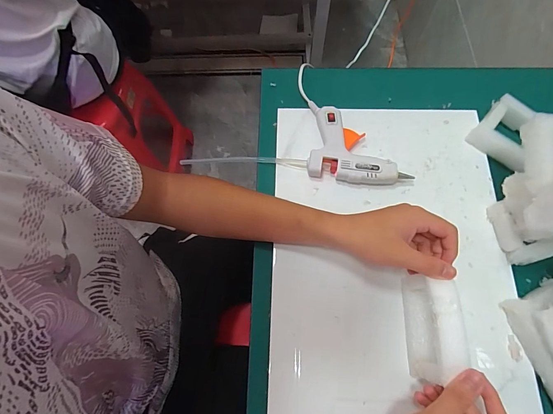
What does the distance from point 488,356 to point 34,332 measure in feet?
1.470

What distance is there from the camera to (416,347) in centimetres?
36.3

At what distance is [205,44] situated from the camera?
4.189ft

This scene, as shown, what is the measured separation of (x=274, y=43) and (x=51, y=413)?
4.202 feet

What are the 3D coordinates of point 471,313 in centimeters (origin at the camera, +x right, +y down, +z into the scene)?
(23.7, 13.0, 39.0)

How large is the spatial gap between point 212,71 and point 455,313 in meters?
1.314

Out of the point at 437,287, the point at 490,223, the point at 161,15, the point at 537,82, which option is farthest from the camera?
the point at 161,15

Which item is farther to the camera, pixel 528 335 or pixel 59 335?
pixel 528 335

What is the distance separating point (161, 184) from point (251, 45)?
40.94 inches

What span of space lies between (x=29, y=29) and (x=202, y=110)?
0.752 meters

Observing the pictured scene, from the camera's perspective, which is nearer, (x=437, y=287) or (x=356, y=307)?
(x=437, y=287)

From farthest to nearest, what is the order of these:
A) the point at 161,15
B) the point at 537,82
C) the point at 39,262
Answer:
1. the point at 161,15
2. the point at 537,82
3. the point at 39,262

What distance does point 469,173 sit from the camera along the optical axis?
1.464 feet

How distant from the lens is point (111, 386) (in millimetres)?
352

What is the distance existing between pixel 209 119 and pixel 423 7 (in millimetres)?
951

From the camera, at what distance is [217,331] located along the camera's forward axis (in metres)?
0.644

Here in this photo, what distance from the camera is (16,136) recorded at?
241 mm

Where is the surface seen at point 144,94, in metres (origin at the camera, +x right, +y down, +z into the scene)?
(-0.413, -0.354, 1.002)

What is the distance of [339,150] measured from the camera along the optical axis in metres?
0.437

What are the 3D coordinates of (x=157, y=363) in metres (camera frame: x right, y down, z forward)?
(-0.150, 0.197, 0.404)

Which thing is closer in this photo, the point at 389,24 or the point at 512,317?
the point at 512,317

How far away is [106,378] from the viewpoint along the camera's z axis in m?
0.338

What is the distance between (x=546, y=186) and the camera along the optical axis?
12.34 inches
